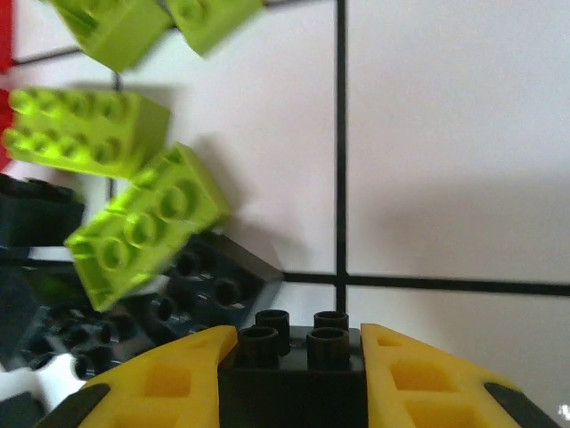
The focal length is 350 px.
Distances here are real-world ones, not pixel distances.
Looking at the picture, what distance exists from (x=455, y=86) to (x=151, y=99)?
11.5 centimetres

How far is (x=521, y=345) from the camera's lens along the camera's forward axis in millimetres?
96

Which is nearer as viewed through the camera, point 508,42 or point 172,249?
point 508,42

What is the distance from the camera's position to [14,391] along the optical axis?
0.163m

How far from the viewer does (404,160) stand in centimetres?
11.0

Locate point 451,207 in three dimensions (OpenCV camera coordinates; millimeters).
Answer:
(50, -3, 105)

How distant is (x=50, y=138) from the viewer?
0.134 metres

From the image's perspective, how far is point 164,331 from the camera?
12.1 cm

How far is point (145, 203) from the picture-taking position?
0.132 m

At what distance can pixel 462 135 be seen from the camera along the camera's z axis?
10.5 centimetres

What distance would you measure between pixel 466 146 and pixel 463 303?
4.6 cm

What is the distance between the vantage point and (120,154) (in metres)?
0.126

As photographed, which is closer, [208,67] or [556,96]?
[556,96]

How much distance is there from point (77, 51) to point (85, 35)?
0.122 ft

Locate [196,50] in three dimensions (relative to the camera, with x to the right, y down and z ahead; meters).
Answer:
(-0.034, -0.064, 0.133)

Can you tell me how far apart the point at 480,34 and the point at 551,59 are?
0.021 meters

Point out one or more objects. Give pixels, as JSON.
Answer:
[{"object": "black brick", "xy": [294, 385]}]
